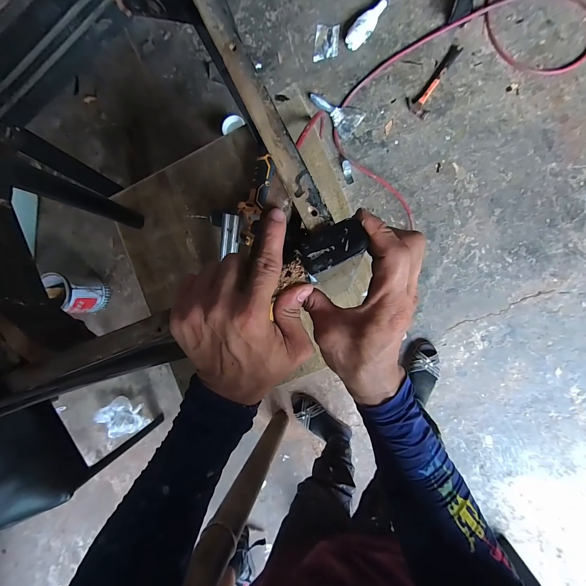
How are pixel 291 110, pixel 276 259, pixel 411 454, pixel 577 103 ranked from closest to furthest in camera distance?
pixel 276 259, pixel 411 454, pixel 291 110, pixel 577 103

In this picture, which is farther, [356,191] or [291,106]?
[356,191]

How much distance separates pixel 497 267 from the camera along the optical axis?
40.69 inches

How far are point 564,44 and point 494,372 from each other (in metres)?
1.21

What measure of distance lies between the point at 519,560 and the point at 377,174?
149.4 cm

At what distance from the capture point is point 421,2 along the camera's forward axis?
1091mm

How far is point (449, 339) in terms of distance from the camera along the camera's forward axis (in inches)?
41.41

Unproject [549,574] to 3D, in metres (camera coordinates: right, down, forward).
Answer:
(0.942, 1.032, 1.037)

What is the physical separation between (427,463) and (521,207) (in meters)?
1.14

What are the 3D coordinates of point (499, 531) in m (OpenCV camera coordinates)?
(0.774, 0.891, 1.058)

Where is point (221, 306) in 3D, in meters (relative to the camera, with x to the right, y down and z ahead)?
(-0.052, 0.010, 0.206)

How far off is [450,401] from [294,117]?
108.0cm

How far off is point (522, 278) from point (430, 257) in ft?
1.05

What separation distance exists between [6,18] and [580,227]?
4.801ft

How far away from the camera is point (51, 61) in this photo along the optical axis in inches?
12.63

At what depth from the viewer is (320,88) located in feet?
3.76

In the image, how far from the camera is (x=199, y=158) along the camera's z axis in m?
0.70

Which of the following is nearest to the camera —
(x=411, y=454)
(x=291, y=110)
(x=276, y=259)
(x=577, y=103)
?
(x=276, y=259)

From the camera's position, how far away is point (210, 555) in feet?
1.73

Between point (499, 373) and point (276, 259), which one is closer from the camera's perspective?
point (276, 259)

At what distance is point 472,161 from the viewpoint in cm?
105.0

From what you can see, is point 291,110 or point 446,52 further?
point 446,52

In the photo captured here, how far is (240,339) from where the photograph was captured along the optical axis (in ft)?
0.68
